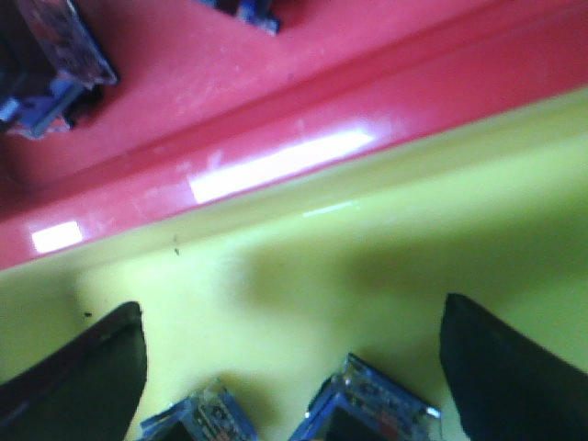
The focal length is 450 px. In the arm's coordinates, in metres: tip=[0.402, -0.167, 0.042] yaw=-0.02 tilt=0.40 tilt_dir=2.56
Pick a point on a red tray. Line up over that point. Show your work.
Red tray: at (223, 109)
Going straight down, the gripper lands at: (329, 301)
Error right in the image ≈ -0.030 m
Error up in the image ≈ 0.059 m
Image right, in the arm's axes = (cos(yaw), sin(yaw)) = (cos(-0.02), sin(-0.02)) = (1.000, -0.020)
Image up, in the arm's axes = (-sin(yaw), cos(yaw)) = (0.020, 1.000)
Move = error right × image right + error up × image up = -0.030 × (1.000, -0.020) + 0.059 × (0.020, 1.000) = (-0.029, 0.060) m
New position = tip + move = (0.402, -0.167) + (-0.029, 0.060) = (0.373, -0.107) m
Length of the move = √((-0.029)² + 0.060²) = 0.067 m
Already lined up (within 0.02 m)? 0.067 ≥ 0.02, so no
